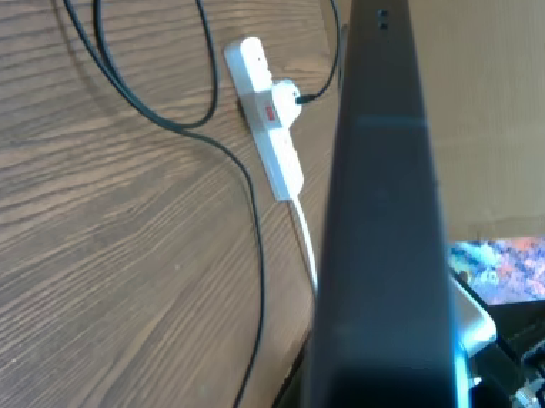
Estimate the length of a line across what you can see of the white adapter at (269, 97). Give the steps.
Physical size ~ 20.4 cm
Opposite edges: (247, 37), (302, 185)
Size in pixels = sqrt((302 - 247)**2 + (185 - 37)**2) = 158 px
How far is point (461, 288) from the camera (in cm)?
16.4
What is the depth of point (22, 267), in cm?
28.1
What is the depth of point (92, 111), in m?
0.34
